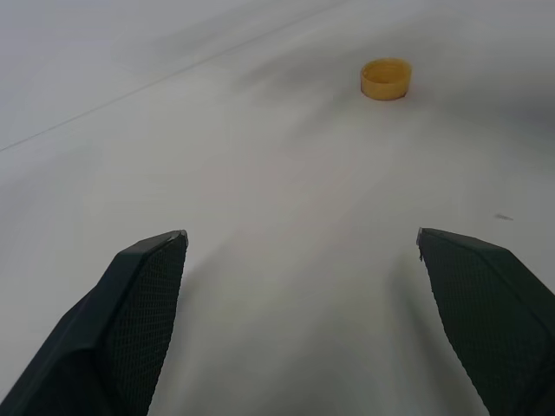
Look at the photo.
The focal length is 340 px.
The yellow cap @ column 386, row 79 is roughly 28 millimeters across.
